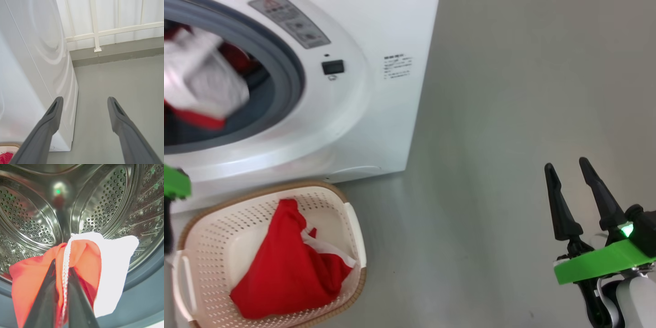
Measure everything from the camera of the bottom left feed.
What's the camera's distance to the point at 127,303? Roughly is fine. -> Approx. 21 cm
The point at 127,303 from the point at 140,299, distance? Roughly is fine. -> Approx. 2 cm
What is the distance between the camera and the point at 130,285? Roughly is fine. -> Approx. 22 cm
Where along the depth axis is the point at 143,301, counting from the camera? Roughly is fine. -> Approx. 20 cm
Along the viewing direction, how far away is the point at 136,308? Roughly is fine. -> Approx. 19 cm
